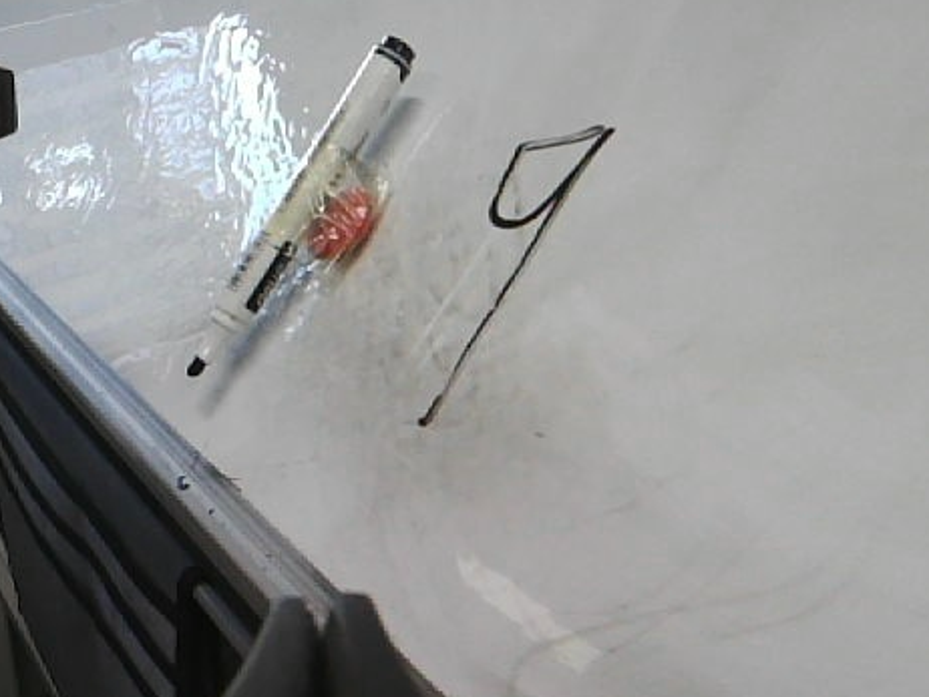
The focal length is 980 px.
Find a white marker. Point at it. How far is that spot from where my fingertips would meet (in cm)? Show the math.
Where the fingertips would meet: pixel (327, 667), depth ≈ 11.7 cm
White marker: pixel (364, 101), depth ≈ 34.4 cm
Ahead = object depth - fingertip depth = 34.4 - 11.7 = 22.7 cm
Right of the fingertips ≈ 1.4 cm
Down from the fingertips ≈ -13.6 cm
Total distance = √(ahead² + right² + down²) = √(22.7² + 1.4² + (-13.6)²) = 26.5 cm
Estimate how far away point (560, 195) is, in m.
0.295
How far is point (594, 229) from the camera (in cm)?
28.1
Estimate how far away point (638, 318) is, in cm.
25.8
